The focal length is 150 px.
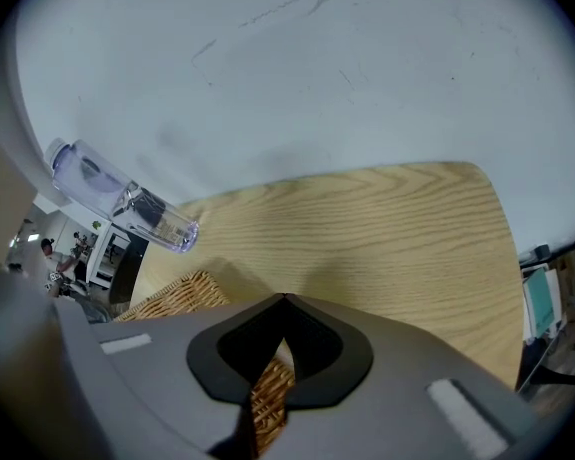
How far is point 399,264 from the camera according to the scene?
10.2 cm

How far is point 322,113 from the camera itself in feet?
0.332

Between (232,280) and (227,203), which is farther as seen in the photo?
(227,203)

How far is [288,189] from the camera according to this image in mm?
177

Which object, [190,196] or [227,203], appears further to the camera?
[190,196]

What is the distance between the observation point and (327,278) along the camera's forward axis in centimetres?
12.1

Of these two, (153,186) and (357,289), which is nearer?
(357,289)

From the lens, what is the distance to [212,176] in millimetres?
195

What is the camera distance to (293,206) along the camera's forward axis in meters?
0.165

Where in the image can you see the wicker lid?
(171, 294)

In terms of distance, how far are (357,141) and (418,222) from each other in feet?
0.294

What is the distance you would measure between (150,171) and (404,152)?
1.209 feet

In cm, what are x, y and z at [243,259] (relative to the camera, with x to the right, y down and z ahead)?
(-4.9, 3.3, 16.2)

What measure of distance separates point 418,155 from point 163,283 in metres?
0.388

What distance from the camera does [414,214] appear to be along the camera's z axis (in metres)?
0.109

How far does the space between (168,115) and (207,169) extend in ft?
0.278

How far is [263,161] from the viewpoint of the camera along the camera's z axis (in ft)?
0.521

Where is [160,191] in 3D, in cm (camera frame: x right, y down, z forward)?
(-27.1, -7.9, 25.9)
